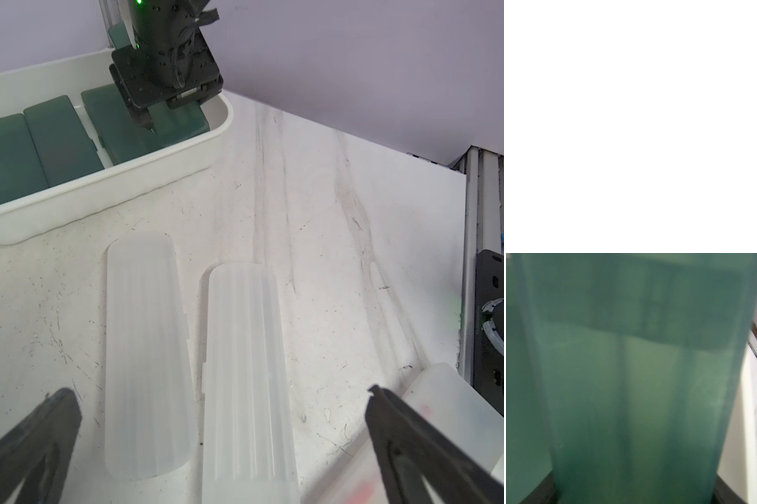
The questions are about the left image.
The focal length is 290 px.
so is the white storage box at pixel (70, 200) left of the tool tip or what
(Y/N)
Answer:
Y
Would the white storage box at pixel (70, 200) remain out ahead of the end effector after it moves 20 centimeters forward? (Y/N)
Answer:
Y
